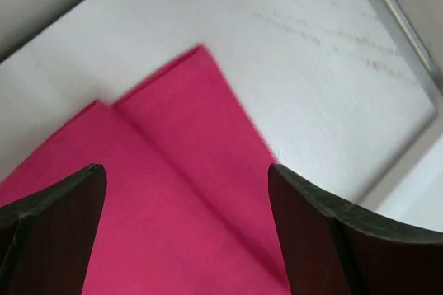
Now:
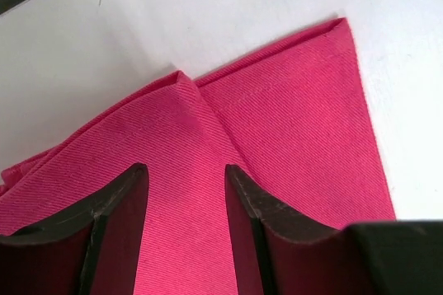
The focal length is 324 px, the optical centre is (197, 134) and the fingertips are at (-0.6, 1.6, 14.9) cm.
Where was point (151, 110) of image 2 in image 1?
[79, 130]
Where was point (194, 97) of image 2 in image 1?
[110, 115]
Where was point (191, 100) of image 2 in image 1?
[109, 118]
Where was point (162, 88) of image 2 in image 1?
[85, 114]
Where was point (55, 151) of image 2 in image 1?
[15, 170]
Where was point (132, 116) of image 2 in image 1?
[67, 137]
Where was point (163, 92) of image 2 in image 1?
[86, 116]
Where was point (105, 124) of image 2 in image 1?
[48, 145]
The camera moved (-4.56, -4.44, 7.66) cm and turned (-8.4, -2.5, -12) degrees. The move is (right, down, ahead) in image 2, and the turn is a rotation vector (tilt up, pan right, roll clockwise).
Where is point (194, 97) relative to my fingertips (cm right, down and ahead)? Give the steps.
Same point in image 1: (110, 115)
Lens distortion: small
Corrected for the turn = (110, 115) rotated by (8.4, 2.5, 12) degrees = (134, 51)
Disparity in x = 134 - 194 = -60 px
Pixels from centre = 134 - 197 = -63 px
Depth = (focal length · move right - pixels from centre · move ahead) / disparity = (324 · (-4.56) - (-63) · 7.66) / (-60) = (-1477.44 - (-482.58)) / (-60) = -994.86 / (-60) = 16.6 cm
Right of the camera = (x - centre x) · depth / focal length = (194 - 197) · 16.6 / 324 = -0.2 cm
Down from the camera = (y - centre y) · depth / focal length = (97 - 134) · 16.6 / 324 = -1.9 cm
Offset = (right, down, depth) - fingertips = (-0.2, -1.9, 16.6) - (-0.6, 1.6, 14.9) = (0.4, -3.5, 1.7) cm
Would the fingertips close on that exact spot? no
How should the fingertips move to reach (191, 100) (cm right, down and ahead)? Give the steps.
Same point in image 1: (109, 118)
Lens distortion: small
Corrected for the turn = (109, 118) rotated by (8.4, 2.5, 12) degrees = (132, 54)
Disparity in x = 132 - 191 = -59 px
Pixels from centre = 132 - 197 = -65 px
Depth = (focal length · move right - pixels from centre · move ahead) / disparity = (324 · (-4.56) - (-65) · 7.66) / (-59) = (-1477.44 - (-497.9)) / (-59) = -979.54 / (-59) = 16.6 cm
Right of the camera = (x - centre x) · depth / focal length = (191 - 197) · 16.6 / 324 = -0.3 cm
Down from the camera = (y - centre y) · depth / focal length = (100 - 134) · 16.6 / 324 = -1.7 cm
Offset = (right, down, depth) - fingertips = (-0.3, -1.7, 16.6) - (-0.6, 1.6, 14.9) = (0.3, -3.3, 1.7) cm
Would the fingertips close on that exact spot? no
